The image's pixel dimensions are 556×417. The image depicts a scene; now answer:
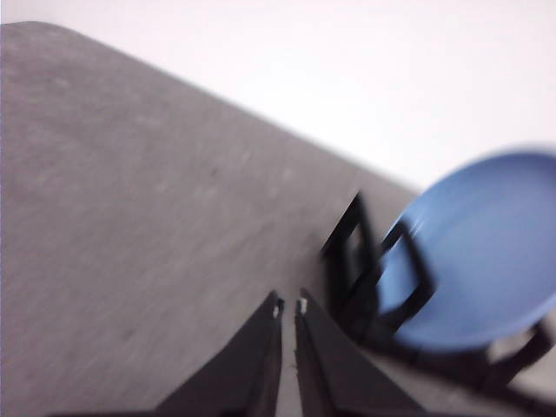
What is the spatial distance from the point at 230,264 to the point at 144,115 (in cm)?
27.6

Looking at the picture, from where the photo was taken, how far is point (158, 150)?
454 millimetres

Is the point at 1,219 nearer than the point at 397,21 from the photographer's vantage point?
Yes

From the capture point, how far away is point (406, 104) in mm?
702

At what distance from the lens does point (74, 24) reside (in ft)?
2.16

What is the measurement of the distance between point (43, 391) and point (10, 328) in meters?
0.04

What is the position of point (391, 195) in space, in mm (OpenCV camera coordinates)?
(180, -23, 697)

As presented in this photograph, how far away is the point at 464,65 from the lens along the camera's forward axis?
2.184ft

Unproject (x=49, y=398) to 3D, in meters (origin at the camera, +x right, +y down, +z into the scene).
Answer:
(-0.119, 0.095, 0.196)

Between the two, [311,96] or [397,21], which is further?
[311,96]

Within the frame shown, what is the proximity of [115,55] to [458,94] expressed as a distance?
1.911 ft

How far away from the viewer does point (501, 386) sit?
34.7cm

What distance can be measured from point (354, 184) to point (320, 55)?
0.23m

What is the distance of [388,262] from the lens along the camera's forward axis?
15.92 inches

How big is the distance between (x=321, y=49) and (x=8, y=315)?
23.14 inches

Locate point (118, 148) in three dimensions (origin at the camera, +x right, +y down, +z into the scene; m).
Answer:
(-0.180, -0.062, 0.418)

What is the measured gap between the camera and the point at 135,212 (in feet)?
1.13

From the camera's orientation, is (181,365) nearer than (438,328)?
Yes

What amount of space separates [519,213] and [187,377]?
1.008ft

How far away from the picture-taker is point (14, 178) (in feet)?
1.02

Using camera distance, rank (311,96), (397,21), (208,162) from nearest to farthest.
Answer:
(208,162) → (397,21) → (311,96)

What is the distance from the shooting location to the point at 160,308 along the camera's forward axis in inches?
10.70

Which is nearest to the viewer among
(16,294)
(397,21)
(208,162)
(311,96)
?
(16,294)
